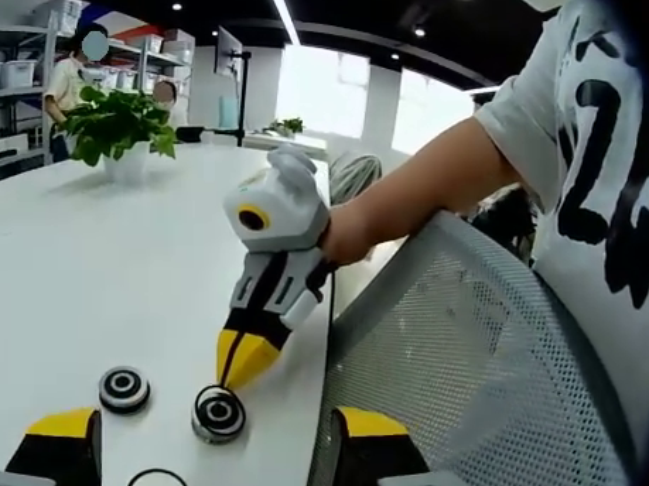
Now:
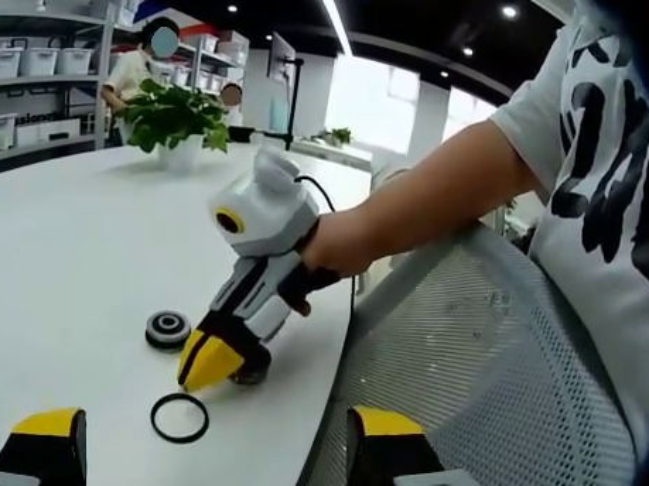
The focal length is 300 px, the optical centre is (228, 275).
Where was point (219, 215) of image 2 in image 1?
moved
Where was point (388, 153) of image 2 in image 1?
[341, 139]
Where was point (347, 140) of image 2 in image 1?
[299, 130]
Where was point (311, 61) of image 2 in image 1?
[259, 53]
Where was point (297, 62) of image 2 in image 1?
[245, 56]
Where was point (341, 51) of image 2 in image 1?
[289, 41]
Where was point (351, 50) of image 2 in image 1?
[299, 39]
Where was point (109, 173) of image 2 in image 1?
[60, 189]
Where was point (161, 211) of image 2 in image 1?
[109, 232]
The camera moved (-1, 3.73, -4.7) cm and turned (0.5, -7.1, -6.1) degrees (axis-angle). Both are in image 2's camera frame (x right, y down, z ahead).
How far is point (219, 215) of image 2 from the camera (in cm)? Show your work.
Same point in image 1: it moved, so can't triangulate
Estimated depth: about 24.3 cm
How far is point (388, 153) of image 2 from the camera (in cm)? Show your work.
Same point in image 1: (341, 139)
Lens distortion: too large to triangulate
Estimated depth: about 450.8 cm
